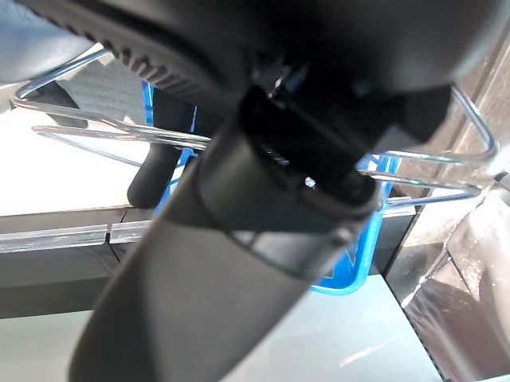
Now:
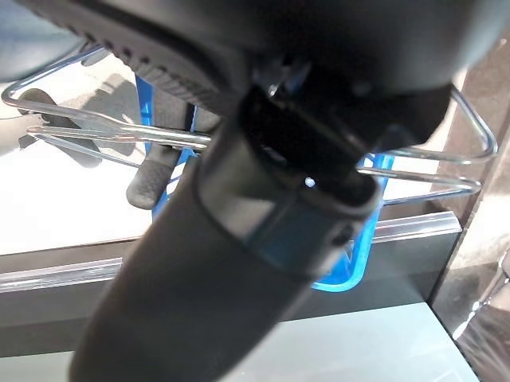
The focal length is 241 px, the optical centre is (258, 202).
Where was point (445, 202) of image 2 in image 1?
[405, 189]
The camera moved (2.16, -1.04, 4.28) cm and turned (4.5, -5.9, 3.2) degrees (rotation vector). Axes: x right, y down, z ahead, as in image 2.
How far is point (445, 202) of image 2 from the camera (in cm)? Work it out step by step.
In image 1: (405, 189)
Lens distortion: small
With the camera's turn undone = (405, 189) rotated by (-4.5, 5.9, -3.2) degrees = (440, 198)
Shift in x = 440 − 445 = -5 px, too small to triangulate
Depth ≈ 53.8 cm
